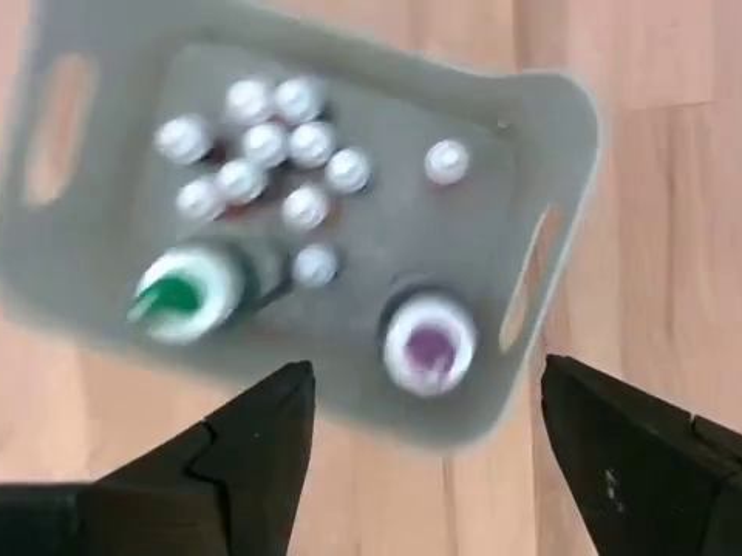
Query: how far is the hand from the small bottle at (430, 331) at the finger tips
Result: 49 mm.
